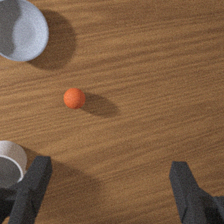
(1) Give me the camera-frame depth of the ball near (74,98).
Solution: 17.0 inches
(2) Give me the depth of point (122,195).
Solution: 21.8 inches
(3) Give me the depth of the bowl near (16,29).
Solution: 16.5 inches
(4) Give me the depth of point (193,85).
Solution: 21.5 inches
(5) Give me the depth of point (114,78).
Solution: 19.3 inches
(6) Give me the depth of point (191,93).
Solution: 21.6 inches
